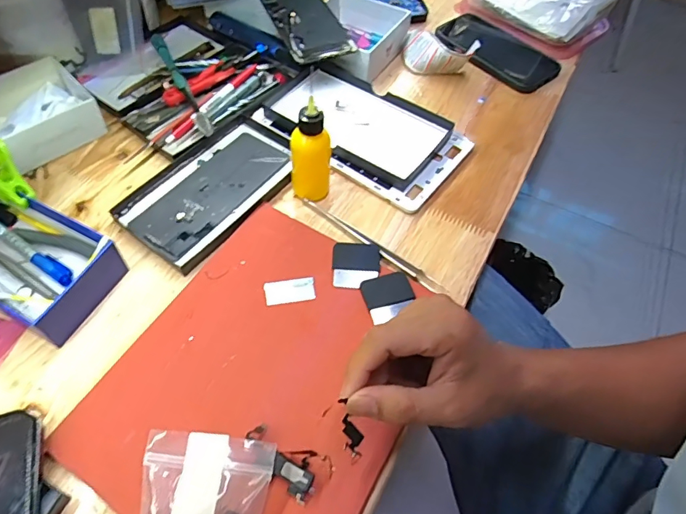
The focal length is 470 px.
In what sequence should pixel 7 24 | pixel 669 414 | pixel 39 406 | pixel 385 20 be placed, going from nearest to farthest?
pixel 39 406 → pixel 669 414 → pixel 7 24 → pixel 385 20

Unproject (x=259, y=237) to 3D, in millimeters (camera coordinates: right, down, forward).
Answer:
(-75, -18, 404)

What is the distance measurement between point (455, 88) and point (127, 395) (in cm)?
46.2

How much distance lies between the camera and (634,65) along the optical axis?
152.2 cm

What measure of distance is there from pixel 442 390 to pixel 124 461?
206 millimetres

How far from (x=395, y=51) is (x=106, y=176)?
35.7 cm

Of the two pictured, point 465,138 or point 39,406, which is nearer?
point 39,406

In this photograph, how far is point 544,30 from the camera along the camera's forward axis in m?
0.561

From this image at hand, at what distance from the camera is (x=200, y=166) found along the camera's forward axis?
44.9 cm

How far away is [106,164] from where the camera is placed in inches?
17.53

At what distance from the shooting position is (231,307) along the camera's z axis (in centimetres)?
36.5

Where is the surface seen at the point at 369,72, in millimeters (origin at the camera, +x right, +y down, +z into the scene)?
(29, -211, 524)

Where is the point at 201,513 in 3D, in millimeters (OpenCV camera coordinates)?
(-80, 143, 264)

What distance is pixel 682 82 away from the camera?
149.5cm

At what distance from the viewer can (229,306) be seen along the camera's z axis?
365 millimetres

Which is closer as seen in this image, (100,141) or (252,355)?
(252,355)

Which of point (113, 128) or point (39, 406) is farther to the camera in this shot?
point (113, 128)

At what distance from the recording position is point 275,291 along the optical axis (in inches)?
14.83

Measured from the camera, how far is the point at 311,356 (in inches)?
13.71

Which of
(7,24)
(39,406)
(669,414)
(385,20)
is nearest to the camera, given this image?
(39,406)

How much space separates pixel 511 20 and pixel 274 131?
0.338 m

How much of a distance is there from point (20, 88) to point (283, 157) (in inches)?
11.51

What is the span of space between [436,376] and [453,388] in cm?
1.3
